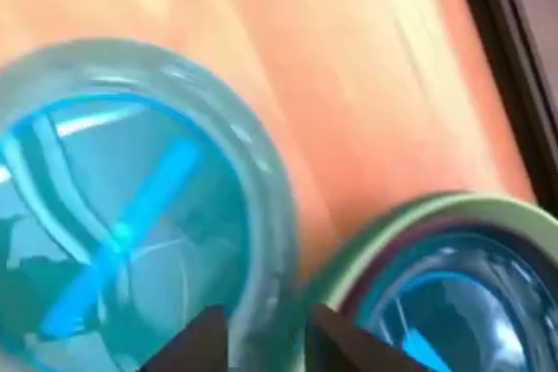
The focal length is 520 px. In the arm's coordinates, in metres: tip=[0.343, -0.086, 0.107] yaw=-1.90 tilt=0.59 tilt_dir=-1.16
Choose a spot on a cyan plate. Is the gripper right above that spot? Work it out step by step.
Cyan plate: at (99, 233)
Going straight down, the gripper lands at: (114, 285)
Error right in the picture: about -0.006 m
Error up in the picture: about 0.021 m
Picture right, in the arm's axes = (cos(yaw), sin(yaw)) = (cos(-1.90), sin(-1.90)) = (-0.323, -0.946)
Picture up, in the arm's axes = (-sin(yaw), cos(yaw)) = (0.946, -0.323)
Move = error right * picture right + error up * picture up = -0.006 * (-0.323, -0.946) + 0.021 * (0.946, -0.323) = (0.022, -0.001) m
Target = tip + move = (0.343, -0.086) + (0.022, -0.001) = (0.365, -0.087) m
Length of the move = sqrt(0.022^2 + (-0.001)^2) = 0.022 m
Lined up (within 0.02 m)? 0.022 >= 0.02, so no
